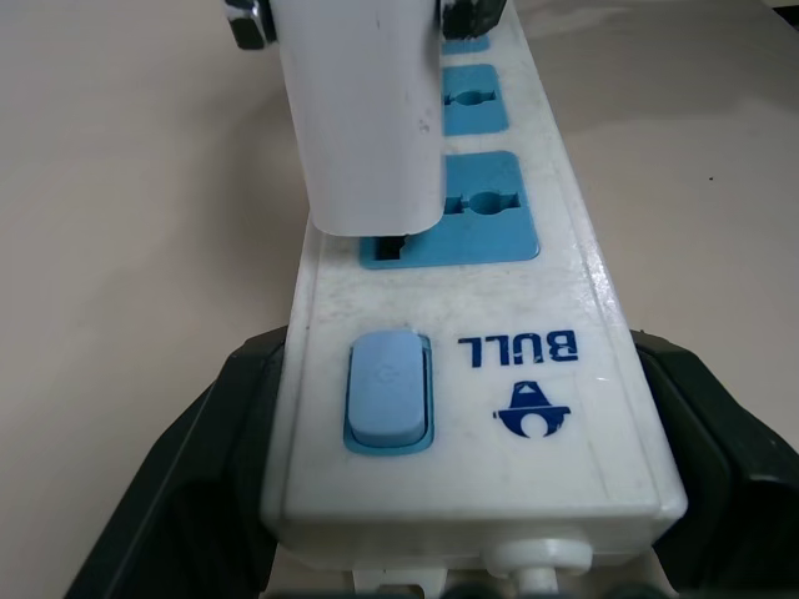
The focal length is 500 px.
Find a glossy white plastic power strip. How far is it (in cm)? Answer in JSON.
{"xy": [495, 498], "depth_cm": 6.2}
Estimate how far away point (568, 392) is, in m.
0.07
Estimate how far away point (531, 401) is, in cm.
6.9
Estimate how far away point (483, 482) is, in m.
0.06
